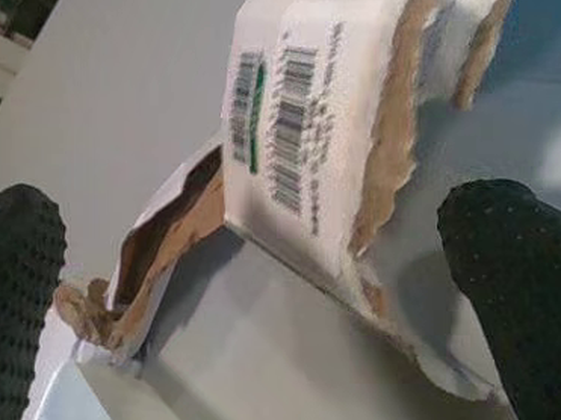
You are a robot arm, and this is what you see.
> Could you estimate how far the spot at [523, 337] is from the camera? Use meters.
0.083 meters
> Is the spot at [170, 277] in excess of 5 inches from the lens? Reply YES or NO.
YES
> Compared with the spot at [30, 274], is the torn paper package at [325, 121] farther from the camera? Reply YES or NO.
YES
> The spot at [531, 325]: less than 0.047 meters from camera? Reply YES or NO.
NO
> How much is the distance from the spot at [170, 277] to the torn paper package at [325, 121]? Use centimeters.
12.5 centimeters
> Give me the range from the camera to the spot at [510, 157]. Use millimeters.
135 millimeters
